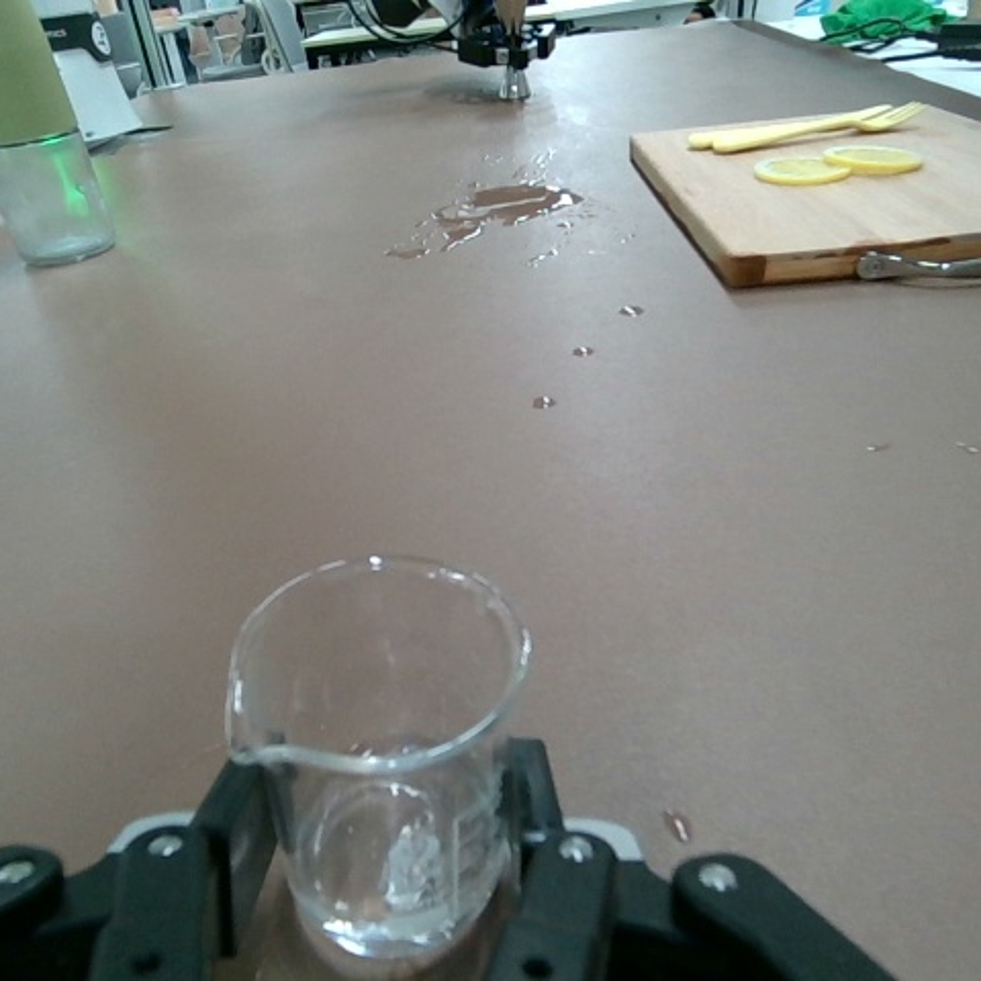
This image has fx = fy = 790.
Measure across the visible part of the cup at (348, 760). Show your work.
True size ≈ 5.1 cm
Edges: (231, 750), (501, 775)
Size in pixels = sqrt((501 - 231)^2 + (775 - 750)^2) = 271 px
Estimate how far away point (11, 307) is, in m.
0.510
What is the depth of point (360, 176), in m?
0.708
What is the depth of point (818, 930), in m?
0.097
